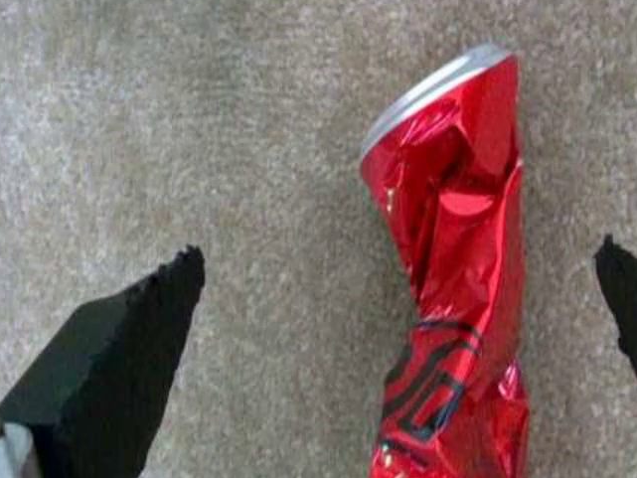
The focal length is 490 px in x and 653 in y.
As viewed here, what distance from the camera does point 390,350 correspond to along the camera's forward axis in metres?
0.190

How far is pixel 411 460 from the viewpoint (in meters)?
0.136

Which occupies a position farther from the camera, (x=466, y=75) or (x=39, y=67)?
(x=39, y=67)

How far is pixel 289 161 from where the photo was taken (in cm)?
21.0

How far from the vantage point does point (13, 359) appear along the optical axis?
0.290 metres

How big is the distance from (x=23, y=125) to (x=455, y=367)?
10.12 inches

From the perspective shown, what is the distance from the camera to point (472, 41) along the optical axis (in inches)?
6.92

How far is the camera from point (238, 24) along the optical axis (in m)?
0.219

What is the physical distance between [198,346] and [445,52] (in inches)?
5.74

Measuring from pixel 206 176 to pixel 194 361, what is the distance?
65 mm

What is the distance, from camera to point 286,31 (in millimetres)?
209

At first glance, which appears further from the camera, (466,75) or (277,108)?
(277,108)

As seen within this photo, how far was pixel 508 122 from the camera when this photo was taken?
13.7 cm

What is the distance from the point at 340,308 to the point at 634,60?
124 millimetres

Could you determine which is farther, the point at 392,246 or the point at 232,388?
the point at 232,388

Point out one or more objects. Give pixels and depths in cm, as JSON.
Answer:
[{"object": "crushed red can", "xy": [453, 328], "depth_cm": 13.6}]

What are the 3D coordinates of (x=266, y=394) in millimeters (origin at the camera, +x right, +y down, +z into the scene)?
(-22, 51, 215)

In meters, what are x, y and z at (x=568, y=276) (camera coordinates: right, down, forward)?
(0.086, 0.010, 0.160)
